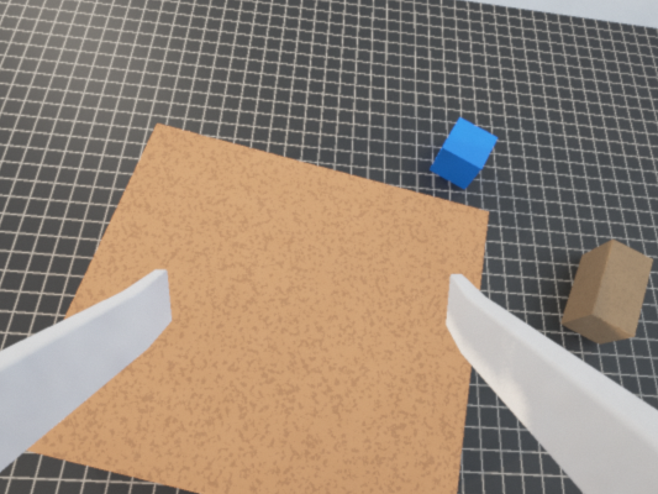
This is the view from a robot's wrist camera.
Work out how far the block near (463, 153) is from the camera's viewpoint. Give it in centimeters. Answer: 35.7 cm.
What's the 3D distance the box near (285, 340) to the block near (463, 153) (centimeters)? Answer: 22.0 cm.
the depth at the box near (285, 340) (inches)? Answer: 9.3 in.
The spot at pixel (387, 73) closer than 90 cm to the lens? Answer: Yes.
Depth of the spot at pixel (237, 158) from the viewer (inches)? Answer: 10.6 in.
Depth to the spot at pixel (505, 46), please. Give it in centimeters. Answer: 45.2 cm.
